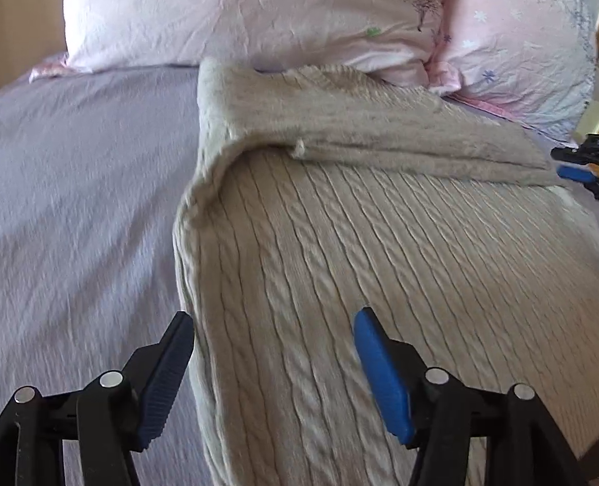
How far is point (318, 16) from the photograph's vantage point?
1.141 ft

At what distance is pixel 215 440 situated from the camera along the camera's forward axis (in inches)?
4.67

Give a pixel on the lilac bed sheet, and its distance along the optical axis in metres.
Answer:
(19,219), 0.180 metres

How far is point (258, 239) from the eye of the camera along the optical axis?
0.194 metres

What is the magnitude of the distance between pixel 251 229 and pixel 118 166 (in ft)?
0.372

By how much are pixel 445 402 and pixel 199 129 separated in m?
0.249

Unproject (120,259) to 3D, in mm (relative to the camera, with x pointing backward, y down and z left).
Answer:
(-173, 8, 93)

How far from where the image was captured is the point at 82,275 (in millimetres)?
162

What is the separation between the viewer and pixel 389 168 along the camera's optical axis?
0.876 ft

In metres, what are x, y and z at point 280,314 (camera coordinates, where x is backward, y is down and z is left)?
(-0.163, 0.032, 0.008)

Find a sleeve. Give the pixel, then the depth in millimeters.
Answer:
(379, 127), 285 millimeters

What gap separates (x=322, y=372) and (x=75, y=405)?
0.334ft

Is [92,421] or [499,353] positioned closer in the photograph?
[92,421]

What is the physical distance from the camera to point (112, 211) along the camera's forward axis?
7.73 inches

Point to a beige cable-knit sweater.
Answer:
[354, 261]

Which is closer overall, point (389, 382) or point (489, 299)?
point (389, 382)

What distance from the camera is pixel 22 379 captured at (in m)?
0.117

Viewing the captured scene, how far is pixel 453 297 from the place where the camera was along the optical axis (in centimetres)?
18.6

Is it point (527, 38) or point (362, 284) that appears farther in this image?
point (527, 38)

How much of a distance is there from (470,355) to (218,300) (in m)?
0.126
